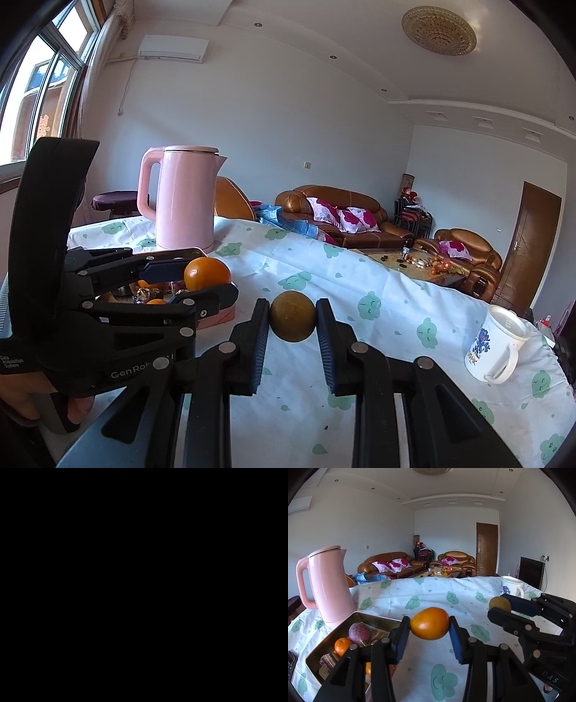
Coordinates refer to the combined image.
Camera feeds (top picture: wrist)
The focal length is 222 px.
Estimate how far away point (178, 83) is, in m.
1.706
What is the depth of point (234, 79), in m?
2.000
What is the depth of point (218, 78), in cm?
190.2
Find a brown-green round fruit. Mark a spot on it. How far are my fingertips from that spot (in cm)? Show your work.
Where the fingertips would meet: pixel (292, 309), depth ≈ 12.9 cm
Brown-green round fruit: pixel (293, 320), depth ≈ 10.7 cm
Ahead = object depth − fingertip depth = 10.7 − 12.9 = -2.2 cm
Right of the fingertips ≈ 0.1 cm
Down from the fingertips ≈ 0.0 cm
Total distance = √(ahead² + right² + down²) = √((-2.2)² + 0.1² + 0.0²) = 2.2 cm
